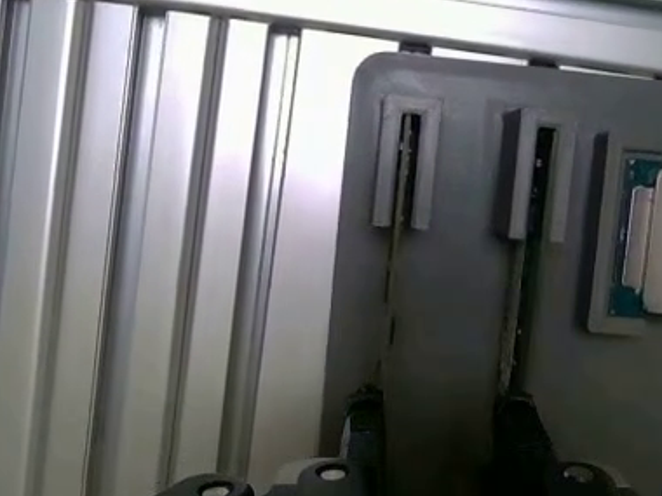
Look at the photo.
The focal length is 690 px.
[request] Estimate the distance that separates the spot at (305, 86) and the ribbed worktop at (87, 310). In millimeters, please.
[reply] 94 mm
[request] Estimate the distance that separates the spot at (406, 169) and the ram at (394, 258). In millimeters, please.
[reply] 32 mm
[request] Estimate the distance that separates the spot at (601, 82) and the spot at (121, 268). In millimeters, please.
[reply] 155 mm
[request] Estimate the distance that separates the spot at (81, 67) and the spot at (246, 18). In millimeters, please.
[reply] 51 mm
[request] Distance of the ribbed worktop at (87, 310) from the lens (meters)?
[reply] 0.21 m
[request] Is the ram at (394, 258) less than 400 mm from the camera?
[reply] yep
